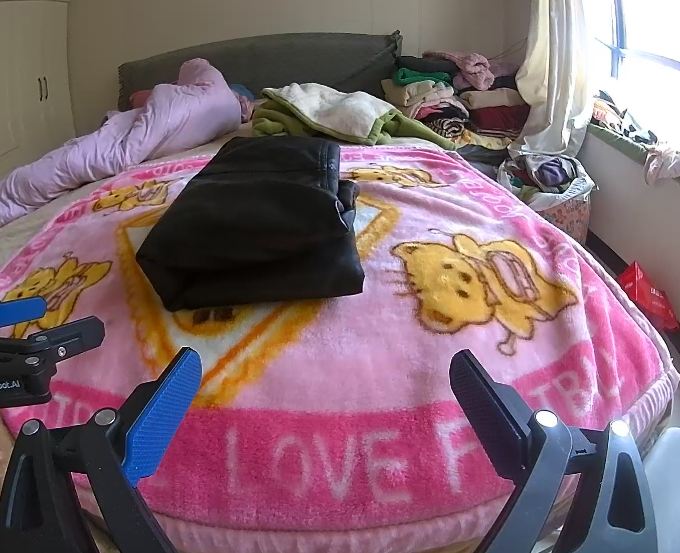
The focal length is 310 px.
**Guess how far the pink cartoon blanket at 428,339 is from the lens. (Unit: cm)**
26.2 cm

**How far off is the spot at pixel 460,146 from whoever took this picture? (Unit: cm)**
154.0 cm

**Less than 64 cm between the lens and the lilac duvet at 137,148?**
No

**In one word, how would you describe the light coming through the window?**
Bright

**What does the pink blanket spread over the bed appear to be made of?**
It appears to be made of a soft, plush fabric.

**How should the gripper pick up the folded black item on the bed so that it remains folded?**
Grip all layers together and lift slowly.

